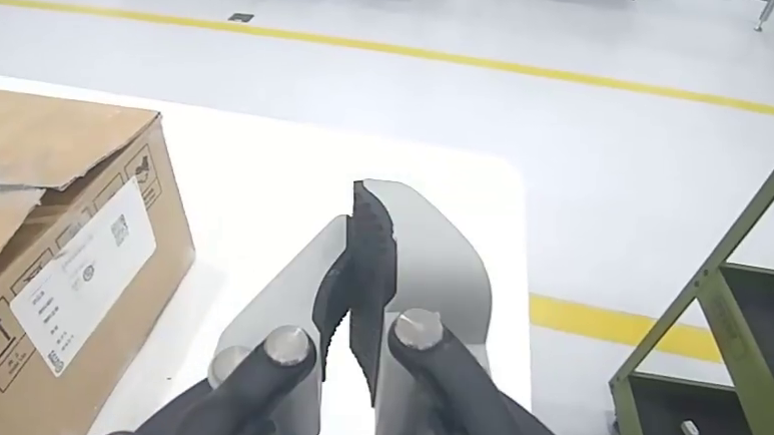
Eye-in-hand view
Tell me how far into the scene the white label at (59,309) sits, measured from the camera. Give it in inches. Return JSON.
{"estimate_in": 12.2}
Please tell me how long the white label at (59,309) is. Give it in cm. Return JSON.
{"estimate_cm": 12.3}
